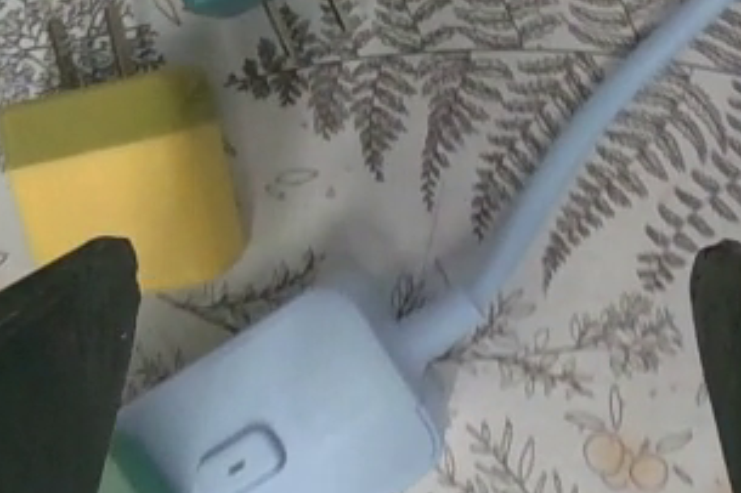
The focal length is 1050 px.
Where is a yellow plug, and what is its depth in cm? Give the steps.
Location: (110, 146)
Opposite edges: (8, 178), (221, 130)
Apparent size = √((221 − 8)² + (178 − 130)²) = 218 px
Actual size ≈ 4.4 cm
Distance = focal length × actual size / apparent size = 1050 × 4.4 / 218 = 21.2 cm
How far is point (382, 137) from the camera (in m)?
0.233
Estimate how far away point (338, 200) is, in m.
0.235
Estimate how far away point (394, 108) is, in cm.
23.2
